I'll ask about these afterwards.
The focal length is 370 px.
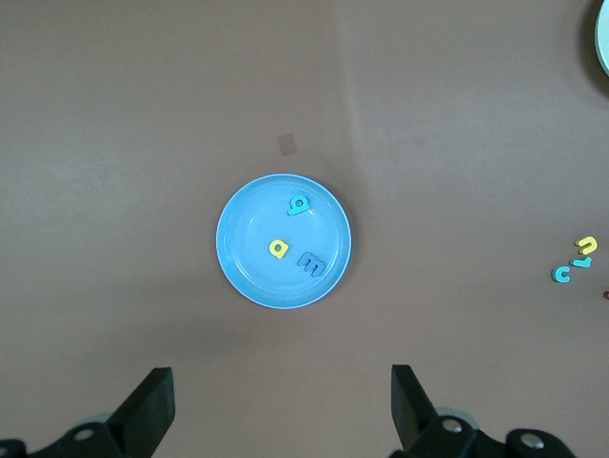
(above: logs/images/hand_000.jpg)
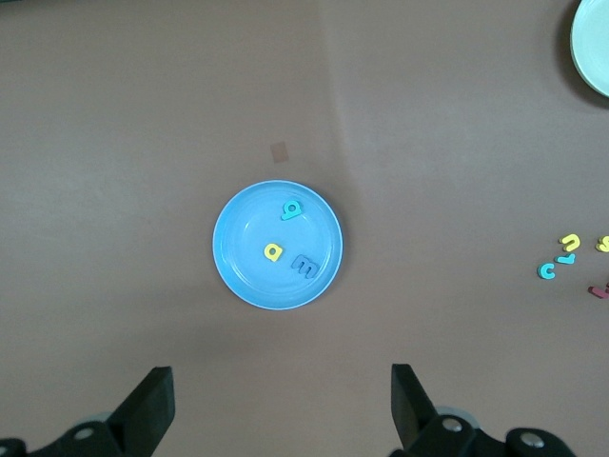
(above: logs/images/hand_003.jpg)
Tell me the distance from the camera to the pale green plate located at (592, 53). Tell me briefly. Maybe 54.3 centimeters.
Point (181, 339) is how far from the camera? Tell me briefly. Roughly 59.8 centimeters.
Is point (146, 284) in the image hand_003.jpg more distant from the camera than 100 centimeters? No
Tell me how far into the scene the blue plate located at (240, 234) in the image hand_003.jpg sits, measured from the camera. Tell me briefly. 57.3 centimeters.
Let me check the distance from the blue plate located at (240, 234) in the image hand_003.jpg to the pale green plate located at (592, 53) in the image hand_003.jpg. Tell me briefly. Looks like 59.2 centimeters.
